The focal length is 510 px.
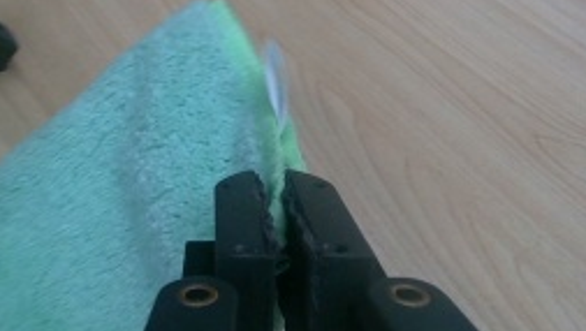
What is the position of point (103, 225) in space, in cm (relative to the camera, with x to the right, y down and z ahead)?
(-7.1, 2.3, 18.1)

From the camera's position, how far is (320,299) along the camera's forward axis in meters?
0.075

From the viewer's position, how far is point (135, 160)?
7.43 inches

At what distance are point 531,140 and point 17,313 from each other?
211 mm

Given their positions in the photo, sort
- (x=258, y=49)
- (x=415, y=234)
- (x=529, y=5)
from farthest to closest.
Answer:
(x=529, y=5) → (x=258, y=49) → (x=415, y=234)

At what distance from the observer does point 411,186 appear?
0.205 metres

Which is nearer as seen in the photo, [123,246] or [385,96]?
[123,246]

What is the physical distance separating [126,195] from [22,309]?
54 mm

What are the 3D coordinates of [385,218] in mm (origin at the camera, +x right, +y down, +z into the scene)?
(34, 20, 197)

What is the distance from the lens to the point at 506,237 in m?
0.197

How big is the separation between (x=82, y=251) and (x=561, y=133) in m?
0.198

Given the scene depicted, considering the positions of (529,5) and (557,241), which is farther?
(529,5)

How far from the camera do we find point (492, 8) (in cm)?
26.1

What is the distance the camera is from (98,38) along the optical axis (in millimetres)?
238

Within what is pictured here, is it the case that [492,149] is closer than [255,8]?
Yes

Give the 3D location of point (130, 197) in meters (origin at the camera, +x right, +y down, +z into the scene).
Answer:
(-0.061, 0.012, 0.184)

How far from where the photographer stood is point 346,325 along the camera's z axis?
0.076 metres

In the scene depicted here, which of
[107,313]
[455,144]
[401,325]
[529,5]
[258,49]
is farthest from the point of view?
[529,5]

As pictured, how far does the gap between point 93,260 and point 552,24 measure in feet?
0.765

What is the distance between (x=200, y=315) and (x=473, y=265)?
0.148 metres

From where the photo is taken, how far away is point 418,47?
245 mm

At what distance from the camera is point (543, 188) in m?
0.209

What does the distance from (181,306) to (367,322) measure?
2.6cm
